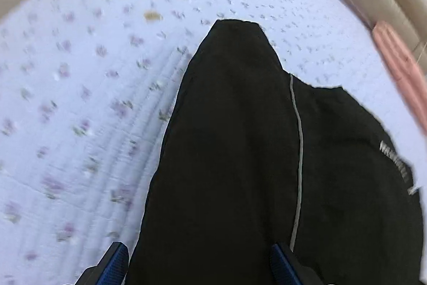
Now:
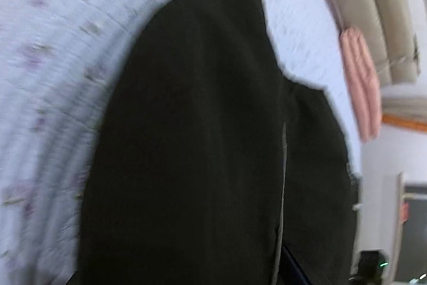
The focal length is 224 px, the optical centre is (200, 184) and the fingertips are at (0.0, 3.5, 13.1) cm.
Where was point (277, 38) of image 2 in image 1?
[305, 58]
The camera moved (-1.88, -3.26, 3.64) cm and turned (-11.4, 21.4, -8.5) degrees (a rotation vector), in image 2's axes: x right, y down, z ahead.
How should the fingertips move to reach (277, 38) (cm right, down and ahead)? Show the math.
Same point in image 1: (305, 58)
Lens distortion: too large to triangulate
Depth by eye: about 23.4 cm
Right of the camera: about 10.1 cm
Down from the camera: about -19.0 cm
Offset = (right, down, depth) - fingertips = (10.1, -19.0, 23.4) - (0.0, 3.5, 13.1) = (10.1, -22.5, 10.3) cm
Between the fingers? no
